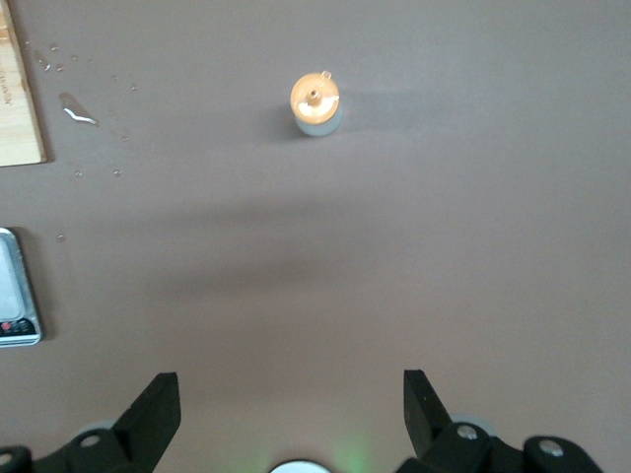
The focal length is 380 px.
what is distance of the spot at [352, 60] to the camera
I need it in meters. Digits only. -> 0.547
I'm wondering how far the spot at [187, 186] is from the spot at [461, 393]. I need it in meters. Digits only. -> 0.582
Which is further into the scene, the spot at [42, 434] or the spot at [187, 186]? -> spot at [42, 434]
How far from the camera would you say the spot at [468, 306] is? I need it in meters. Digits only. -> 0.629
